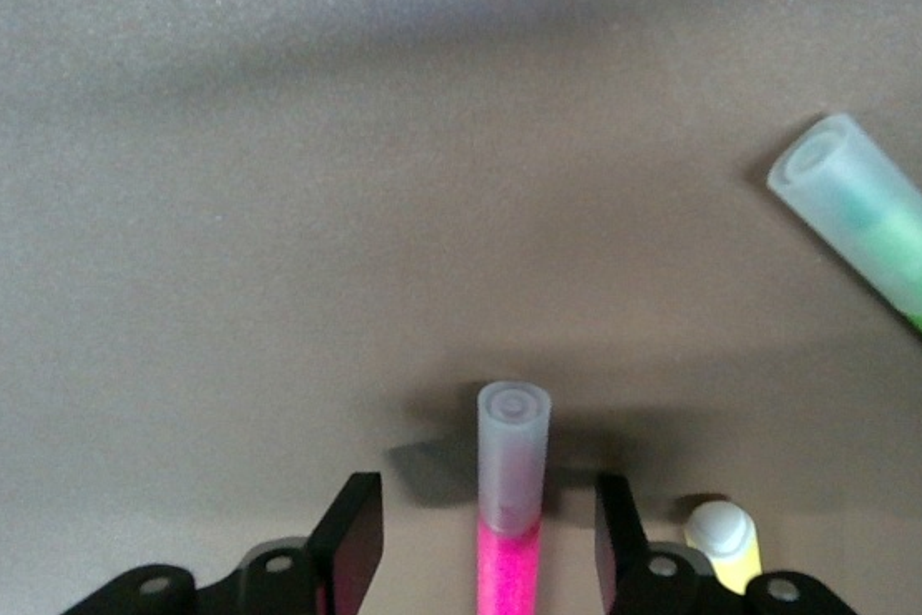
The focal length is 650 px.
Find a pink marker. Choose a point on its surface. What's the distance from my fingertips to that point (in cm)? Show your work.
Where the fingertips would meet: pixel (485, 533), depth ≈ 16.4 cm
Pink marker: pixel (512, 408), depth ≈ 13.7 cm
Ahead = object depth − fingertip depth = 13.7 − 16.4 = -2.7 cm
Right of the fingertips ≈ 0.7 cm
Down from the fingertips ≈ -3.7 cm
Straight-line distance = √(ahead² + right² + down²) = √((-2.7)² + 0.7² + (-3.7)²) = 4.6 cm
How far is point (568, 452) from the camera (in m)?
0.152
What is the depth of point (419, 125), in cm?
11.6
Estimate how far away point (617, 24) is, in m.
0.103
